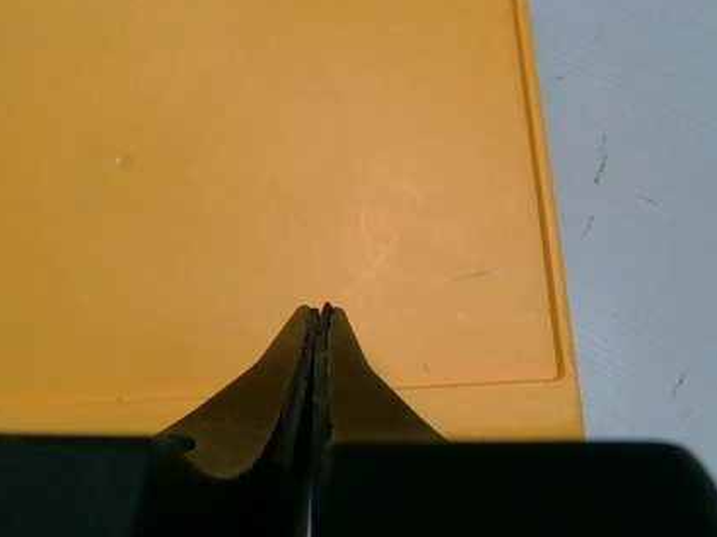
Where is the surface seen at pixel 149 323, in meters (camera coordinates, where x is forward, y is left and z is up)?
(0.174, 0.054, -0.014)

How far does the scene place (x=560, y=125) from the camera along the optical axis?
0.42m

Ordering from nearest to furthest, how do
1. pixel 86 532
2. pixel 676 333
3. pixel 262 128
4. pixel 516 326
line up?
pixel 86 532, pixel 516 326, pixel 262 128, pixel 676 333

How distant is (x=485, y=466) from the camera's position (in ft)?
0.11

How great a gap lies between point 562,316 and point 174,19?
0.457 ft

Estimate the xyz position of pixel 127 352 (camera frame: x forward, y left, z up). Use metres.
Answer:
(0.172, 0.060, -0.022)

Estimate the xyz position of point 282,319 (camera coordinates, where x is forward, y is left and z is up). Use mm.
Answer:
(169, 19, -13)

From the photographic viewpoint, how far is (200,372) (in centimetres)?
16.8

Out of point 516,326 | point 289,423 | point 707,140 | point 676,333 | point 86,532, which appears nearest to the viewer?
point 86,532

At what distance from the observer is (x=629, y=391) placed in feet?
1.24

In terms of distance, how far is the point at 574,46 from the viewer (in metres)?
0.43

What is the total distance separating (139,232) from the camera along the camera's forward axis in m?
0.18

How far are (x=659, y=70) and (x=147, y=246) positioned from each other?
36.8 cm

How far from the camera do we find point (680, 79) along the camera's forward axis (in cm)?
41.9

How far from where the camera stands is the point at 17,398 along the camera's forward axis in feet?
0.56

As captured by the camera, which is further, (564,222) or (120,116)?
(564,222)

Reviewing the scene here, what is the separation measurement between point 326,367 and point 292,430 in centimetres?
2.4

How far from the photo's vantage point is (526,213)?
169 millimetres

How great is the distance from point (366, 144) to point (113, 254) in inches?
2.94

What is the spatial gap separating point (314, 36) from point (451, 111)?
46mm

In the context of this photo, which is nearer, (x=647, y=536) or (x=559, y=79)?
(x=647, y=536)

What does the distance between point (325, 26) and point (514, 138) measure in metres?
0.06

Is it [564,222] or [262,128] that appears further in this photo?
[564,222]
